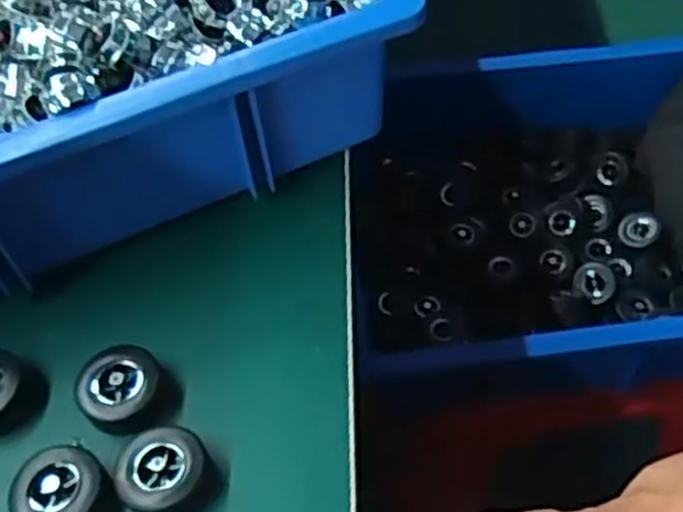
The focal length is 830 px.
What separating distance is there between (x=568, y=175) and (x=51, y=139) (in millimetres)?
524

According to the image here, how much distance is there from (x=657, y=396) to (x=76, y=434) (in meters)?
0.527

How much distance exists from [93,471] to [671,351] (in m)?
0.433

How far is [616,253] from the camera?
27.98 inches

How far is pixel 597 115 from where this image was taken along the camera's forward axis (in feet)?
2.521

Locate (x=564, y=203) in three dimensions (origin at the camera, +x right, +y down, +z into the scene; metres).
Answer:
(0.199, -0.047, 0.733)

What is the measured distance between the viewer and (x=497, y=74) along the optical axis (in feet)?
2.430

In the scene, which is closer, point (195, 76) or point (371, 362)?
point (195, 76)

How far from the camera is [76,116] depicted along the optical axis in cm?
35.4

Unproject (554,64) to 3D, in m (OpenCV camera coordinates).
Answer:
(0.191, -0.171, 0.739)

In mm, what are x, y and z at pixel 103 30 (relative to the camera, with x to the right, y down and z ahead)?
(-105, -100, 374)

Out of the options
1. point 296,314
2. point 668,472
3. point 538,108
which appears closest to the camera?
point 668,472

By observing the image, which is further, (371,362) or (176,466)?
(371,362)

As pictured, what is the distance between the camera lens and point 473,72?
73.8 centimetres

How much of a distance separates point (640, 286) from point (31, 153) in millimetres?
510

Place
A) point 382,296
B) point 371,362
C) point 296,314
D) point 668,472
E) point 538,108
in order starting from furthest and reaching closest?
point 538,108 > point 382,296 > point 371,362 > point 296,314 > point 668,472

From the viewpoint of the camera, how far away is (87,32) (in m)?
0.377

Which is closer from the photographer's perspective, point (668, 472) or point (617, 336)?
point (668, 472)

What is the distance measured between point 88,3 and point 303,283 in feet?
0.549

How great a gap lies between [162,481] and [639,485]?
19.8 centimetres

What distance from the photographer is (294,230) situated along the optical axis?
422mm

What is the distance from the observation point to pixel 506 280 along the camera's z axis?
2.227 feet

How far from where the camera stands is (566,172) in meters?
0.757
